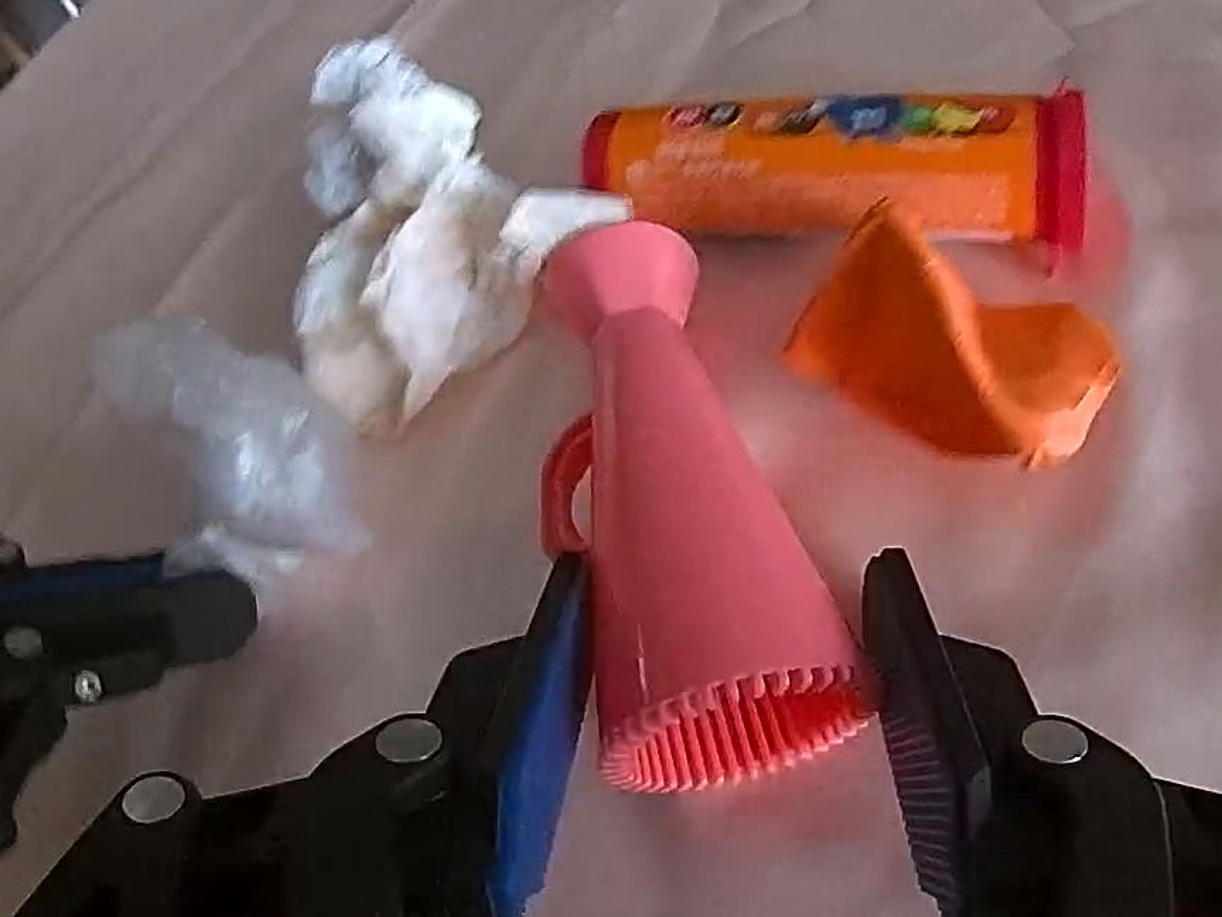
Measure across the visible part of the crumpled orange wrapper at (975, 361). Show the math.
Physical size ~ 4.7 cm
Edges: (823, 281), (1093, 424)
Size in the image = sqrt((1093 - 823)**2 + (424 - 281)**2) = 306 px
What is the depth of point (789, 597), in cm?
10.0
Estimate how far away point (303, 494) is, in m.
0.135
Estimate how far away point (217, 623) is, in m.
0.134
